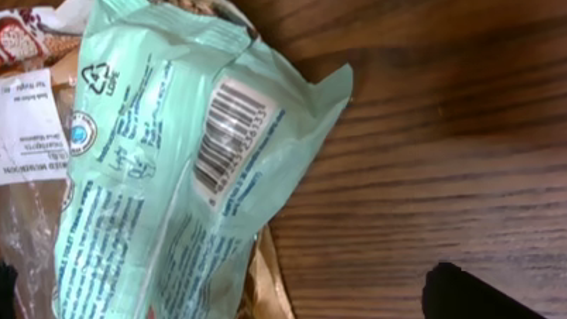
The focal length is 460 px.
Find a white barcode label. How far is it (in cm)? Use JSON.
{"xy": [243, 109], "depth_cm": 10.8}
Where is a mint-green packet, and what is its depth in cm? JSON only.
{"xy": [202, 120], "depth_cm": 11.5}
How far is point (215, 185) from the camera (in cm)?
10.8
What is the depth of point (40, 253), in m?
0.172
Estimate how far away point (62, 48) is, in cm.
15.9
